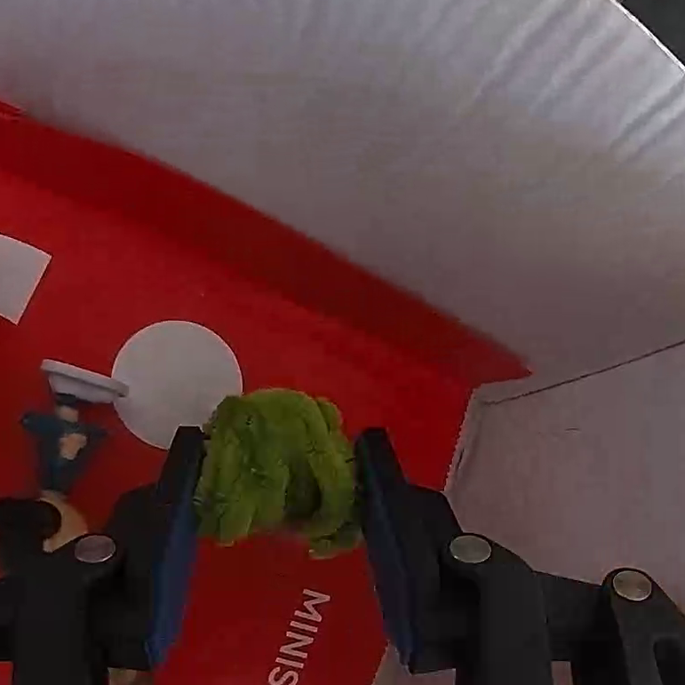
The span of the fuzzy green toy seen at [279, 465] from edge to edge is 1.1in.
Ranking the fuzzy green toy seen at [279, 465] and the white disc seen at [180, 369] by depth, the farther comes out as the white disc.
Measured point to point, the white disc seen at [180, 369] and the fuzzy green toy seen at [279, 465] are 1.7in apart.
